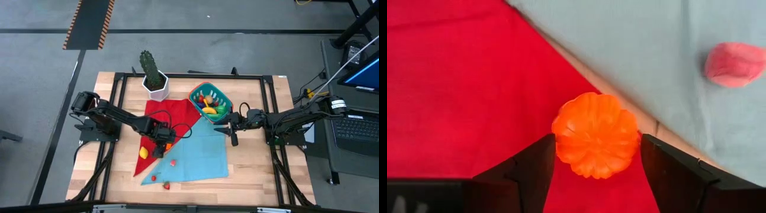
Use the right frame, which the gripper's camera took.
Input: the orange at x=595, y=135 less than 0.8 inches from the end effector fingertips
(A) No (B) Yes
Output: B
